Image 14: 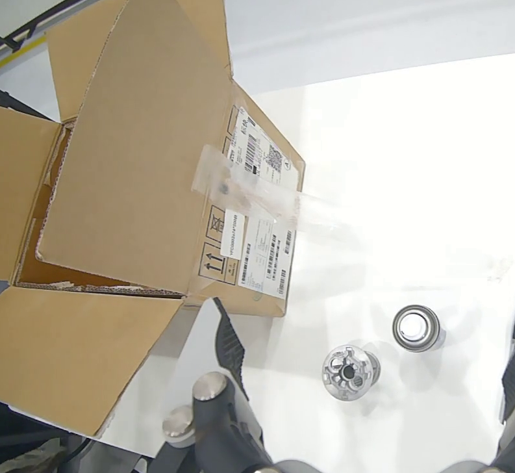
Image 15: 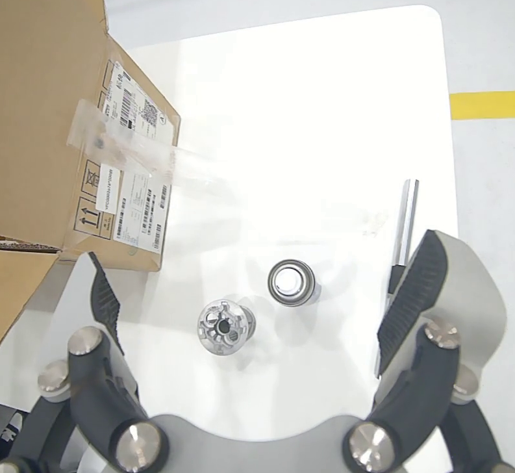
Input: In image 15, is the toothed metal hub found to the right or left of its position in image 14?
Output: left
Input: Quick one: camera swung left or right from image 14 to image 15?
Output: right
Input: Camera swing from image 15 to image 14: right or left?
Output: left
